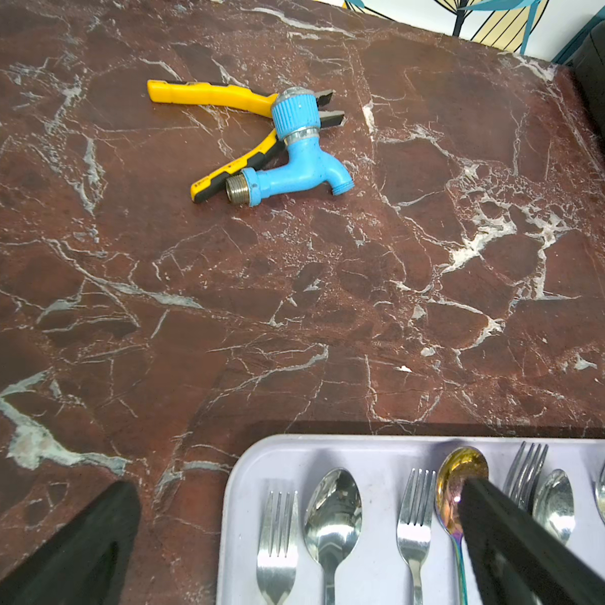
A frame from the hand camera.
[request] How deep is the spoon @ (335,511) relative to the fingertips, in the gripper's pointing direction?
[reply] 6.4 centimetres in the pointing direction.
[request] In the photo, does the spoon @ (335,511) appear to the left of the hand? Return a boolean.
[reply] false
